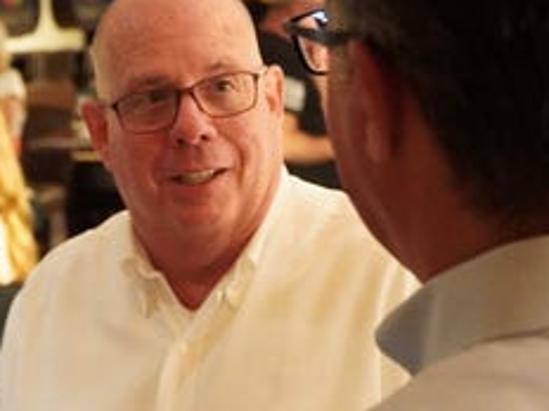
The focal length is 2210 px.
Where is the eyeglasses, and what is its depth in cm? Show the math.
Position in the image: (171, 100)
Endpoints: (117, 116), (256, 86)
Size in pixels = sqrt((256 - 117)**2 + (116 - 86)**2) = 142 px
True size ~ 14.5 cm
Distance = focal length * true size / size in pixels = 2210 * 14.5 / 142 = 225.7 cm
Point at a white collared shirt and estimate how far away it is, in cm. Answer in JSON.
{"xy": [154, 402], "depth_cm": 224.0}
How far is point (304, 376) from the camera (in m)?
2.197
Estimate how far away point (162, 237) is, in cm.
227.2
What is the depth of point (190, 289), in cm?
228.0
